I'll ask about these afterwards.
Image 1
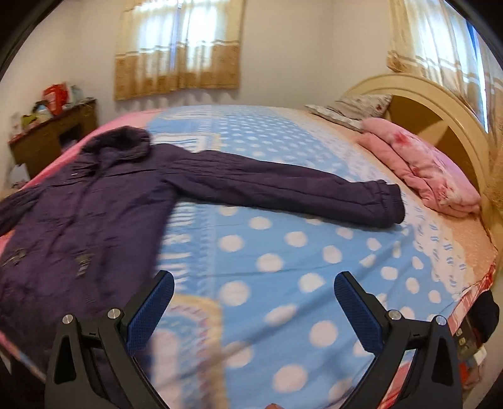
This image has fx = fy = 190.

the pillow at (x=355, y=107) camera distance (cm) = 109
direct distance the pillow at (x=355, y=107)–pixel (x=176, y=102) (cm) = 185
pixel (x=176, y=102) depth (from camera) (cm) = 181
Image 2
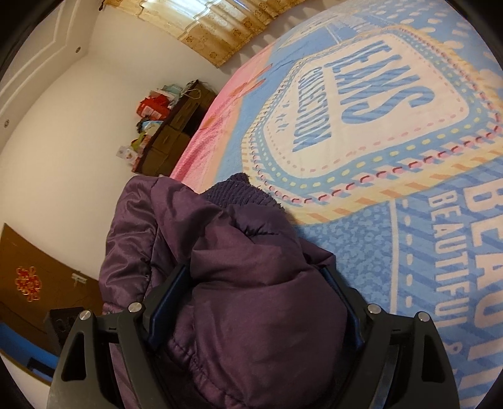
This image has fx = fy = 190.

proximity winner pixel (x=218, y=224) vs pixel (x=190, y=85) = pixel (x=218, y=224)
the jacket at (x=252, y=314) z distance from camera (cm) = 7
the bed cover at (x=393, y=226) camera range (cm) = 8
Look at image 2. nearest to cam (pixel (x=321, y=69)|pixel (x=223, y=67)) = pixel (x=321, y=69)
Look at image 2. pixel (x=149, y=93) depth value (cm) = 189
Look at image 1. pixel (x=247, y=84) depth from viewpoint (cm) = 179
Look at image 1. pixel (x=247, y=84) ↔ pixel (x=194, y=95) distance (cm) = 60
